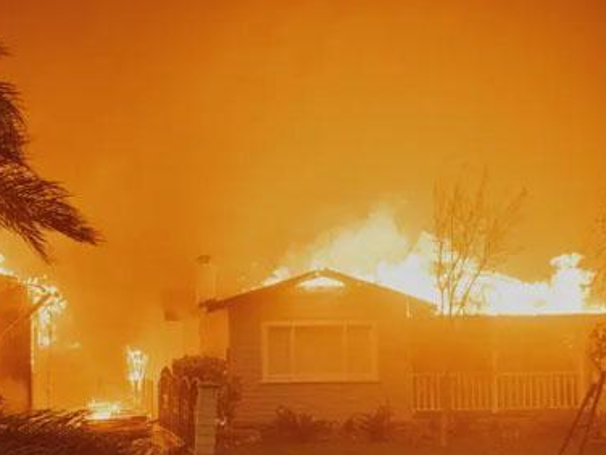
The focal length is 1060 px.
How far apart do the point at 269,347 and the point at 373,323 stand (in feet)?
7.57

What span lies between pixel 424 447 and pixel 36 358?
10.7 meters

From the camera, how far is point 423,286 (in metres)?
28.2

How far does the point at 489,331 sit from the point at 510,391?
138cm

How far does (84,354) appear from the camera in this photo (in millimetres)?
34798

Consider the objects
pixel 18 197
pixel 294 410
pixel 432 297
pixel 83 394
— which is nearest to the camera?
pixel 18 197

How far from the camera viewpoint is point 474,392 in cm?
2355

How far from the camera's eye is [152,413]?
26432 mm

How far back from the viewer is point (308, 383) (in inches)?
887

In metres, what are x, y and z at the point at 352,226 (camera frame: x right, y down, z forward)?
(2.31, -0.03, 50.70)

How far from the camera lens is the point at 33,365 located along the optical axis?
24.2 metres

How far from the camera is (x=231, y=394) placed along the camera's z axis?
61.8 feet

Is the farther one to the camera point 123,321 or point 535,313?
point 123,321

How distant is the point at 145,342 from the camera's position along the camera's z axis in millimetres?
36590

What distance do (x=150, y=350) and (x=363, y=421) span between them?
1552 centimetres

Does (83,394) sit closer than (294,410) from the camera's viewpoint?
No

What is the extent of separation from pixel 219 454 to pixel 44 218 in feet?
23.2

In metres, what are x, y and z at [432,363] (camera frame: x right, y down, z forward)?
(2.74, 2.90, 22.75)

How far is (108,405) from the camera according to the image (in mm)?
22615

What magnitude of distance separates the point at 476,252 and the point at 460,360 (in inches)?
170

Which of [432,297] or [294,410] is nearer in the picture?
[294,410]

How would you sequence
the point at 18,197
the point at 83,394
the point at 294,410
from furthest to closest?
the point at 83,394, the point at 294,410, the point at 18,197

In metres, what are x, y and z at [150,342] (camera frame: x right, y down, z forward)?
(-5.33, 4.04, 36.64)
